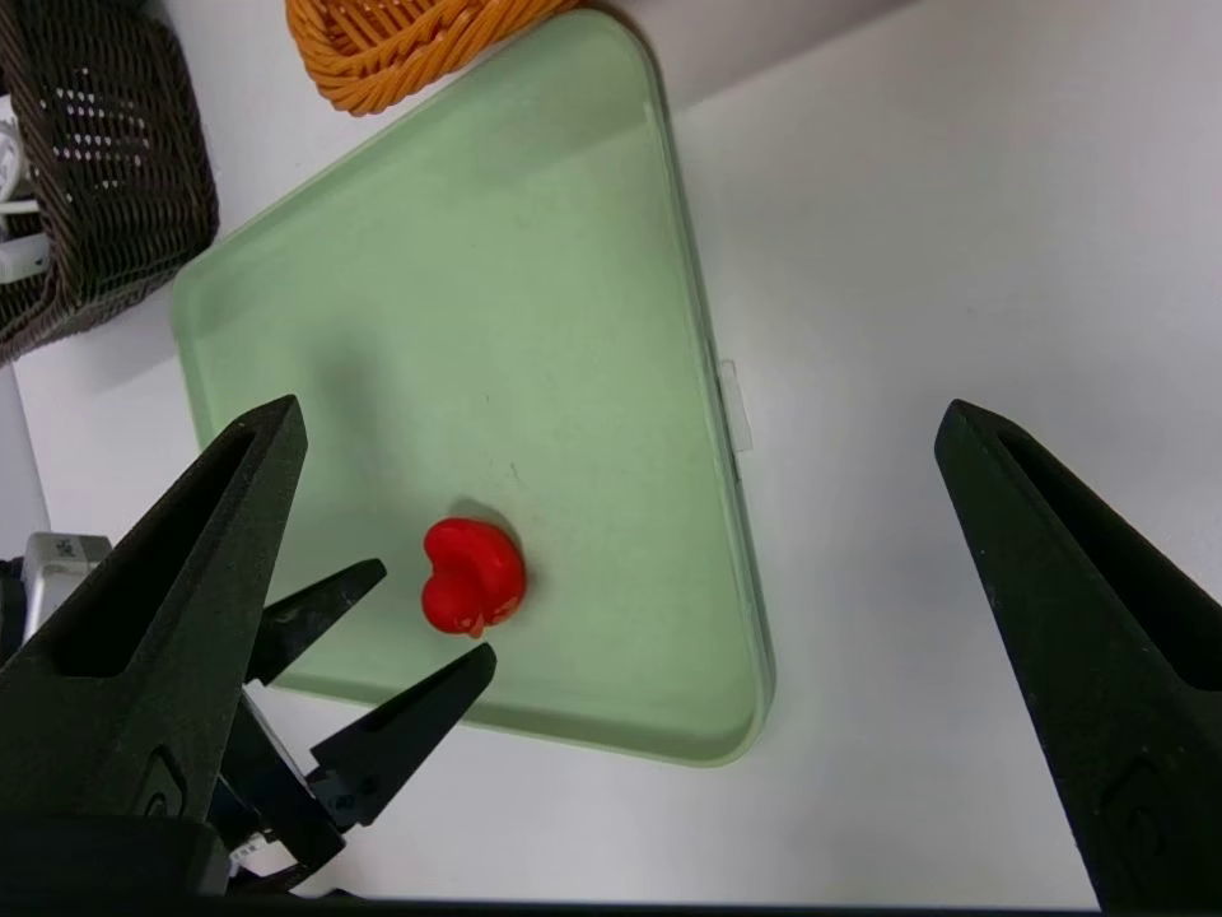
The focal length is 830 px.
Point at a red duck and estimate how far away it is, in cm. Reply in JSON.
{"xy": [474, 577], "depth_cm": 34.1}
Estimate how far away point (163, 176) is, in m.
0.456
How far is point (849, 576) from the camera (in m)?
0.257
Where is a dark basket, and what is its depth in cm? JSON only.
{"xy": [108, 164], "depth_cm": 42.6}
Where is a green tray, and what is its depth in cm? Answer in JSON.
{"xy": [490, 293], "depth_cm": 34.0}
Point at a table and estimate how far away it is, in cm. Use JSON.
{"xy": [998, 255], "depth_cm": 21.4}
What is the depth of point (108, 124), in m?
0.431
